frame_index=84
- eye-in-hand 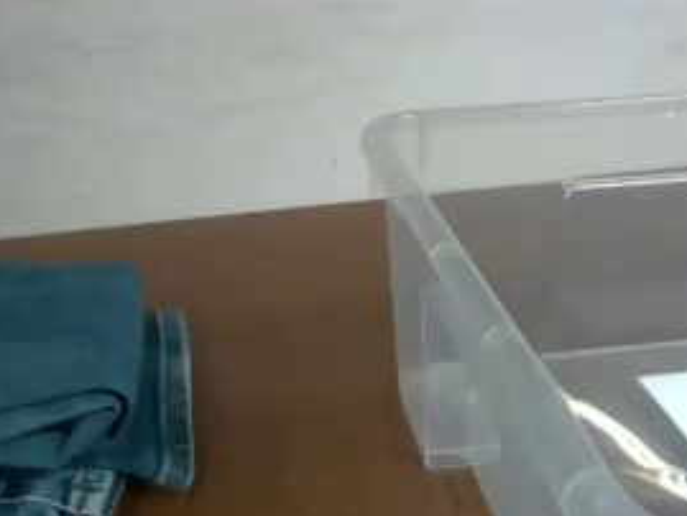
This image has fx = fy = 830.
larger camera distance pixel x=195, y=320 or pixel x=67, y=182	pixel x=67, y=182
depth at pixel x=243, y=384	43.0 cm
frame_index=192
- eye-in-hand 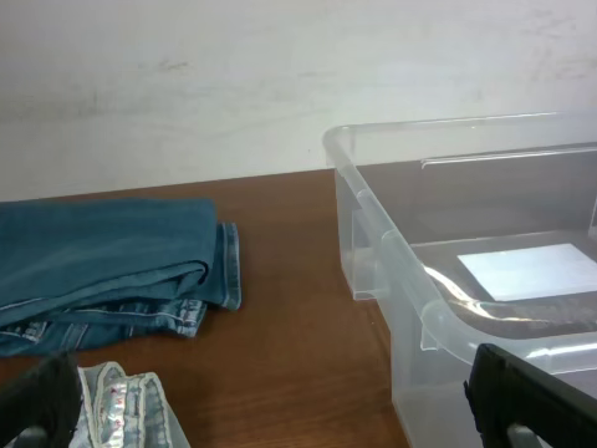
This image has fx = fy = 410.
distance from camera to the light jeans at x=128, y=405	22.3 cm
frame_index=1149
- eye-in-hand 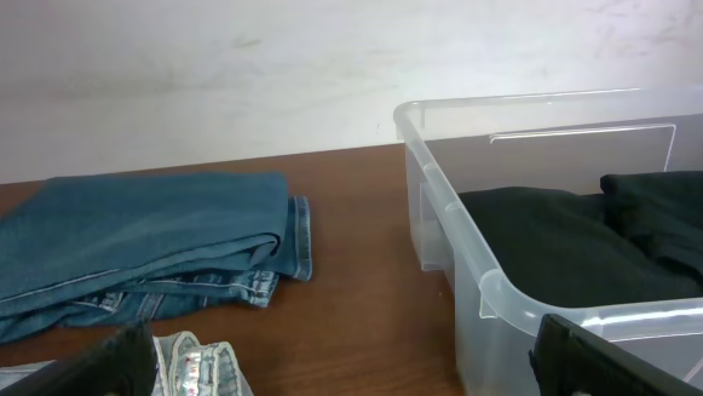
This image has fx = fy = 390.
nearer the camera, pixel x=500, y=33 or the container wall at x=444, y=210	the container wall at x=444, y=210
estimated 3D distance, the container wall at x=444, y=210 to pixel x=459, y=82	45.9 cm
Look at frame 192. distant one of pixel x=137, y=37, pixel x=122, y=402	pixel x=137, y=37
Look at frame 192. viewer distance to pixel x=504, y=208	43.0 cm
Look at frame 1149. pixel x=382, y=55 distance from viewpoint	57.2 cm
